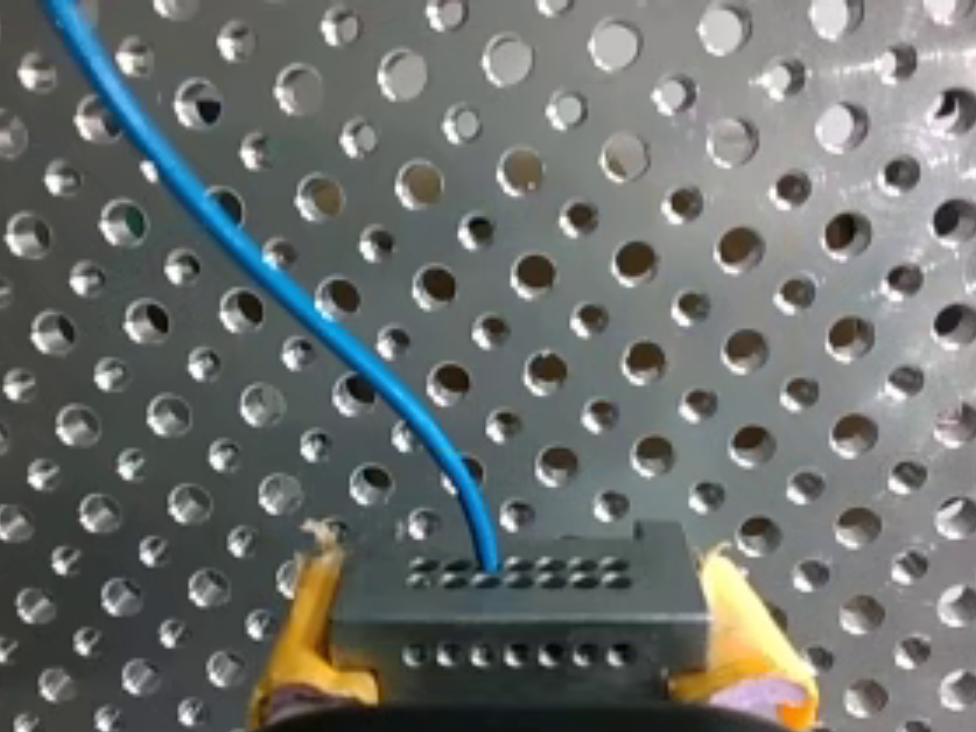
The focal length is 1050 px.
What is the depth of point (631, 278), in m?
0.211
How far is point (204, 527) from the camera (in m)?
0.230
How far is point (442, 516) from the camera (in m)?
0.225
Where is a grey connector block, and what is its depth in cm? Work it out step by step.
Pixel: (571, 628)
Opposite edges: (334, 612), (704, 612)
Size in pixels = 704 - 334 = 370 px
Actual size ≈ 4.3 cm
Depth = focal length * actual size / size in pixels = 1050 * 4.3 / 370 = 12.2 cm
